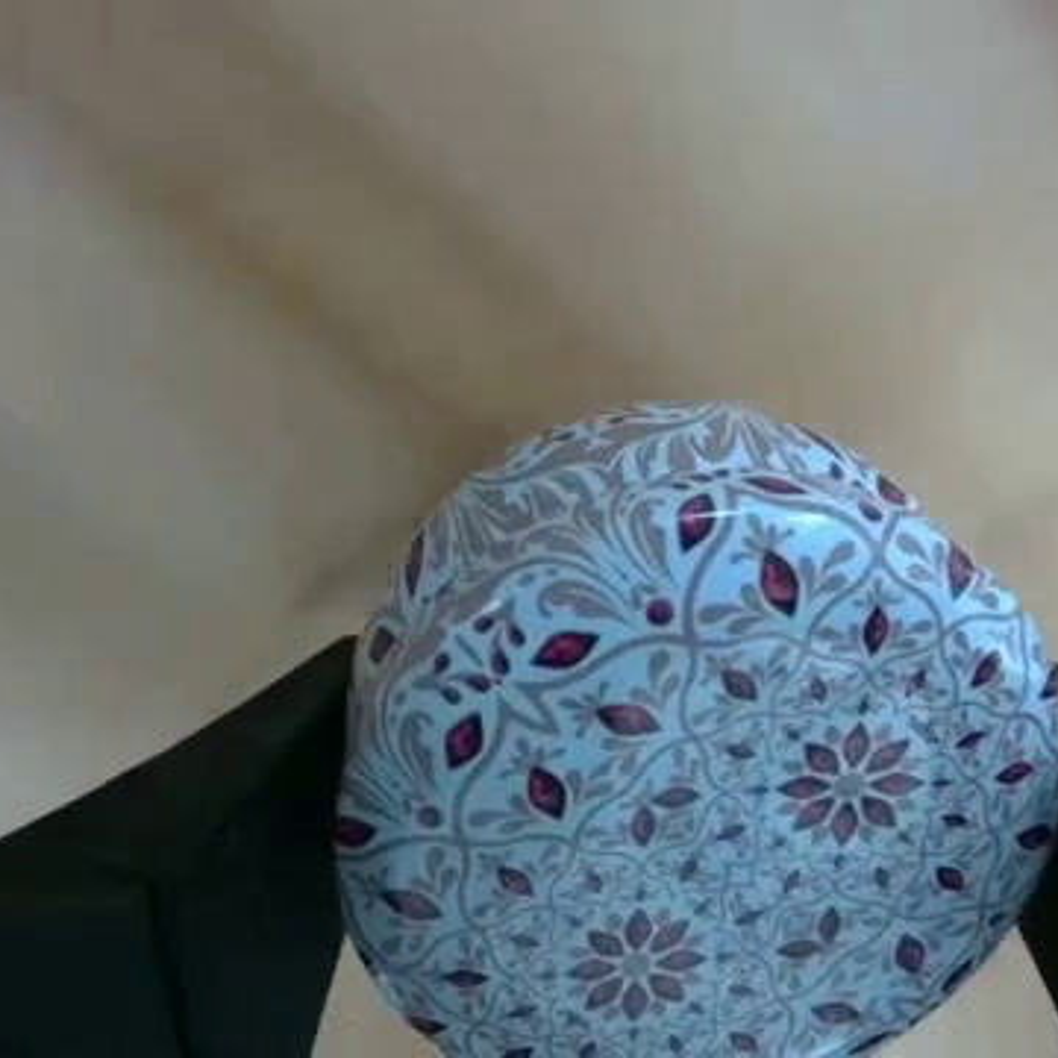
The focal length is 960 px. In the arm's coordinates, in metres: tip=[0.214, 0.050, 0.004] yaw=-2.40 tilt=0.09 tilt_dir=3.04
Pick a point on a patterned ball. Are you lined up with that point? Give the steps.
Patterned ball: pixel (706, 759)
Where the gripper would land: (687, 691)
Error right in the image ≈ -0.003 m
Error up in the image ≈ 0.015 m (measured in the arm's xy plane; from this camera angle, the point appears below the landing spot)
Image right, in the arm's axes = (cos(yaw), sin(yaw)) = (cos(-2.40), sin(-2.40)) = (-0.737, -0.675)
Image up, in the arm's axes = (-sin(yaw), cos(yaw)) = (0.675, -0.737)
Move = error right × image right + error up × image up = -0.003 × (-0.737, -0.675) + 0.015 × (0.675, -0.737) = (0.012, -0.009) m
Target = tip + move = (0.214, 0.050) + (0.012, -0.009) = (0.226, 0.041) m
Length of the move = √(0.012² + (-0.009)²) = 0.015 m
Lined up (within 0.02 m)? 0.015 < 0.02, so yes
